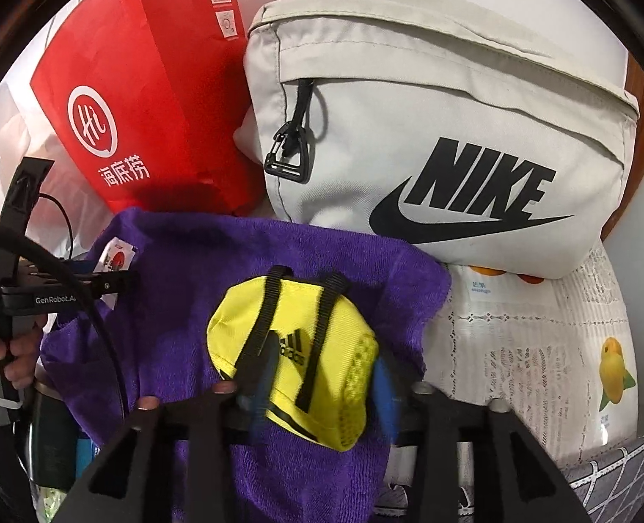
**Is the towel near x=276, y=254 or the grey Nike bag near x=445, y=132 the nearer one?**
the grey Nike bag

**Find the depth of the fruit-print cloth near x=530, y=356. In m, please. Roughly is fine.**
about 0.13 metres

**The surface at x=505, y=258 is it farther from camera than the surface at x=250, y=472? (Y/N)**
Y

**From this vantage point, how far off is the surface at x=111, y=169 in m? Roughly is fine.**
about 0.19 metres

**distance from camera to the surface at x=316, y=230 in m? Roughly is fine.**
about 0.18 metres

**How much extra depth does the surface at x=255, y=69 have over the surface at x=327, y=360 in m? Roughly is fine.**
about 0.03 metres

**Tell me the distance from the viewpoint to the surface at x=305, y=214. In m, please. Roughly is fine.**
about 0.18 metres

